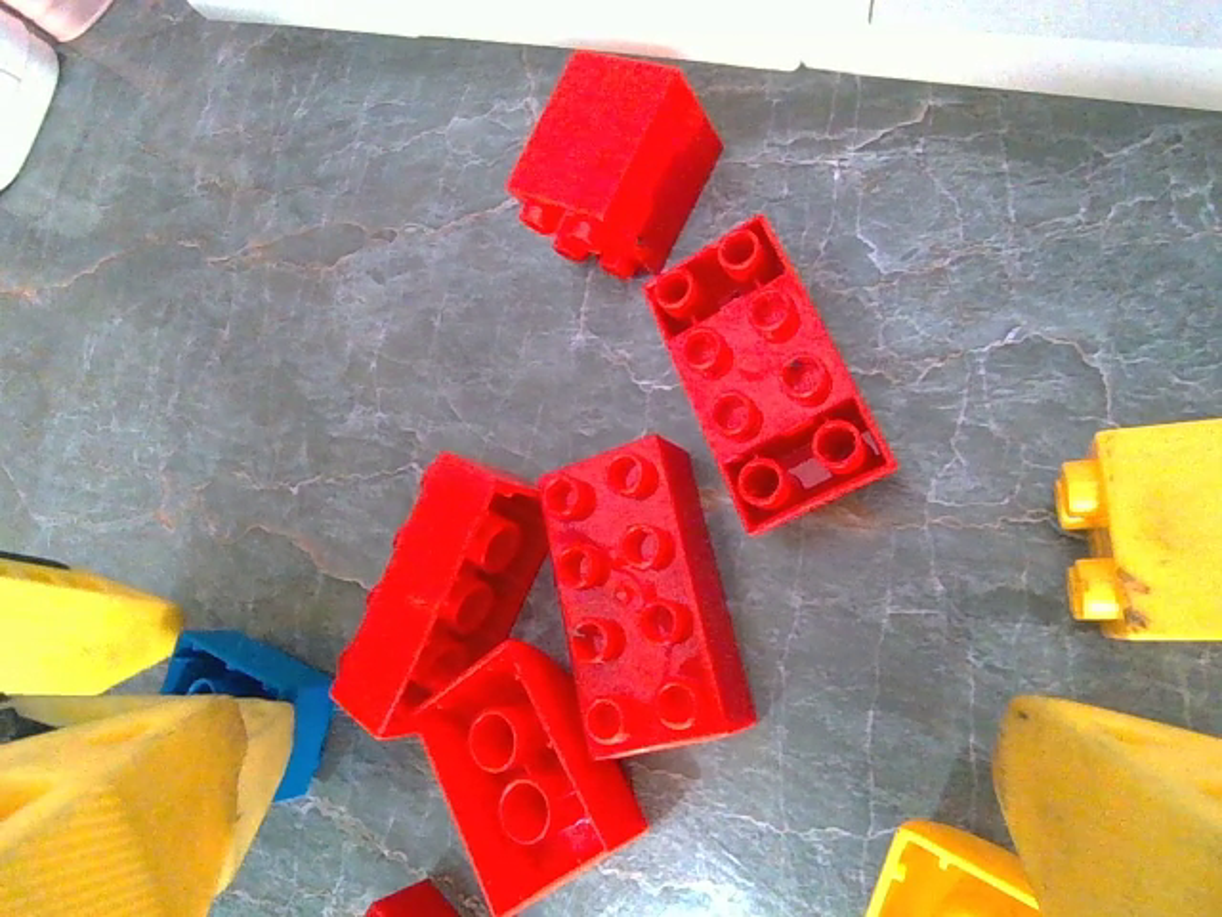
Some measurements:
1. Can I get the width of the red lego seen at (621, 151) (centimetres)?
4.3 cm, roughly.
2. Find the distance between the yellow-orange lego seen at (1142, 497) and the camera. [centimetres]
It's about 11.0 cm away.
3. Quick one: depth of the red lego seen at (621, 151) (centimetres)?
Estimated at 16.7 cm.
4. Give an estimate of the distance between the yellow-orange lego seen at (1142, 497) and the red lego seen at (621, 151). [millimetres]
Roughly 122 mm.
